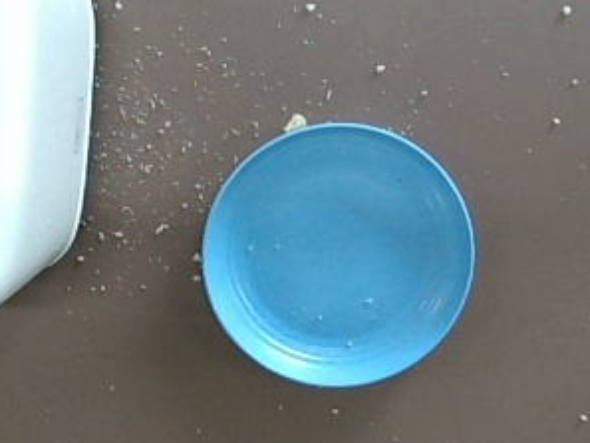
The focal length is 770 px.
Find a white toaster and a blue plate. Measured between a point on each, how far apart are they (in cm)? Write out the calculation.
White toaster: at (26, 88), depth ≈ 41.2 cm
Blue plate: at (338, 253), depth ≈ 57.4 cm
Offset in the image plane ≈ 20.5 cm
Depth offset = 57.4 − 41.2 = 16.2 cm
Distance = √(offset in the image plane² + depth offset²) = √(20.5² + 16.2²) = 26.1 cm
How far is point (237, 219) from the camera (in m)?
0.562
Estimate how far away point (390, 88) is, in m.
0.558
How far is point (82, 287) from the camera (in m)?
0.581
